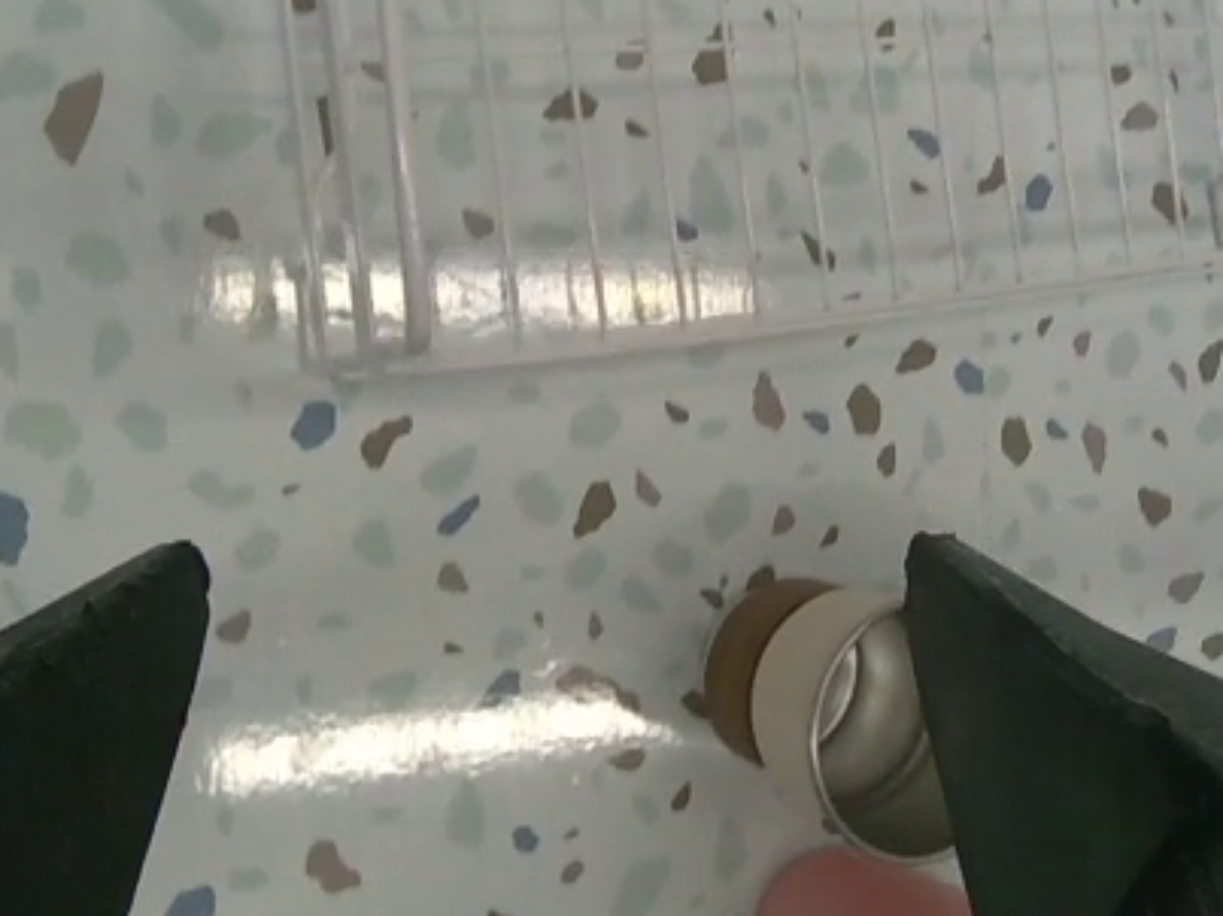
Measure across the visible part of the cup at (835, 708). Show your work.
True size ≈ 7.4 cm
Edge pixels: (811, 597), (867, 849)
Size in pixels = √((867 − 811)² + (849 − 597)²) = 258 px
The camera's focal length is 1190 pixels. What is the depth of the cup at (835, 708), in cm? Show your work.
Depth = focal length × true size / size in pixels = 1190 × 7.4 / 258 = 34.1 cm
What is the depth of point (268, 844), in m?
0.350
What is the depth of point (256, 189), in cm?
35.6
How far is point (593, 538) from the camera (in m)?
0.393
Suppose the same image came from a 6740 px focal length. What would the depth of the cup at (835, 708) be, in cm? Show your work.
Depth = focal length × true size / size in pixels = 6740 × 7.4 / 258 = 193.3 cm
